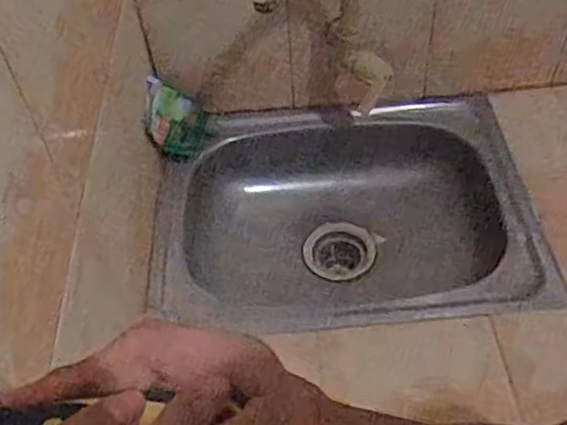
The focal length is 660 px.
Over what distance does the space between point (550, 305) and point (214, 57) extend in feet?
1.837

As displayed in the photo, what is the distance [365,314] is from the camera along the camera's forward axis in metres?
0.760

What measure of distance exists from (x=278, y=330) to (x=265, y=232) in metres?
0.261

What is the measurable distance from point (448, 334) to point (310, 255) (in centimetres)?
30.0

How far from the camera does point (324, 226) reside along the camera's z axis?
3.269 ft

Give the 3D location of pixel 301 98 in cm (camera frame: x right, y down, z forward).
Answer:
(2.8, -17.4, 99.9)

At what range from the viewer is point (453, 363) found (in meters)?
0.706

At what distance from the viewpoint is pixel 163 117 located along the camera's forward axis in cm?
92.1

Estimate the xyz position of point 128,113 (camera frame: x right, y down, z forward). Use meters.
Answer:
(-0.209, -0.134, 0.885)

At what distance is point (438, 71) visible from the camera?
96.6 cm

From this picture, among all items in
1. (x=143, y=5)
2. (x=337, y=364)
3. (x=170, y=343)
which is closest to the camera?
(x=170, y=343)

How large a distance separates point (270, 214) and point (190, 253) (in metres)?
0.140

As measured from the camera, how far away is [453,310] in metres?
0.750

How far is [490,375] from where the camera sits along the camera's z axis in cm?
69.2

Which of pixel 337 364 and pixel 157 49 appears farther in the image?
pixel 157 49

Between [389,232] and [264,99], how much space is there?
0.277 m

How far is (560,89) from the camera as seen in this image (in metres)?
0.986

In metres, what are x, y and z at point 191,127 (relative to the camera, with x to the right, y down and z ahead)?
(-0.133, -0.123, 0.952)

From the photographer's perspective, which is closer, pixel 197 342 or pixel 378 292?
pixel 197 342

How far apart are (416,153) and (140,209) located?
41.4cm

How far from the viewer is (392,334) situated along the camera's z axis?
29.08 inches

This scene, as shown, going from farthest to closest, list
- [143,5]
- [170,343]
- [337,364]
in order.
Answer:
1. [143,5]
2. [337,364]
3. [170,343]

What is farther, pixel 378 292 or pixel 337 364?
pixel 378 292
